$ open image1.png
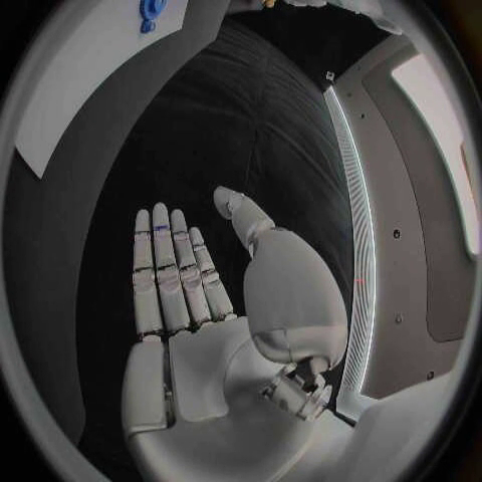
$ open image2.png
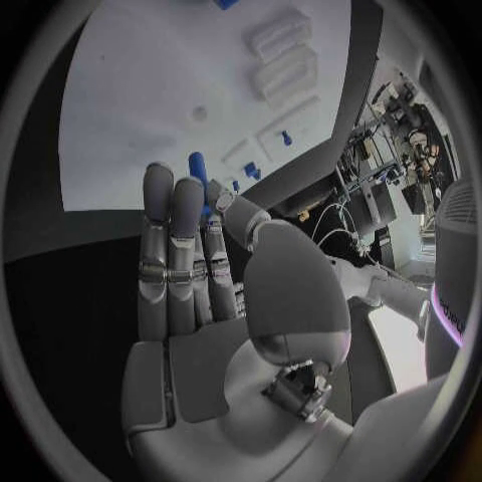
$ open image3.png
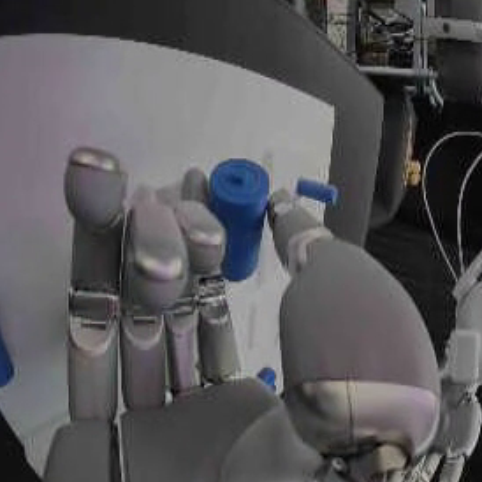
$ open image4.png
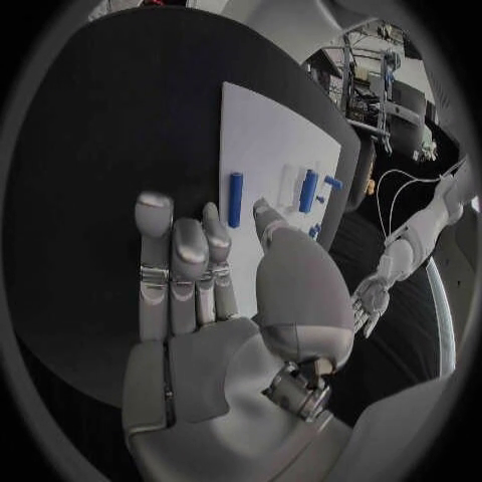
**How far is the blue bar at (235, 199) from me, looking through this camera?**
14.3 centimetres

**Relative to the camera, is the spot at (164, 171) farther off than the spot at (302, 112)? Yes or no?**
No

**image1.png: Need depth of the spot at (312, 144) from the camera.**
109.8 centimetres

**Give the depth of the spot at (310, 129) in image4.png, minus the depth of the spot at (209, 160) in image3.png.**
2.8 centimetres

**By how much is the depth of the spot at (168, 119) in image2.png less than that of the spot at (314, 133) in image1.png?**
105.8 centimetres

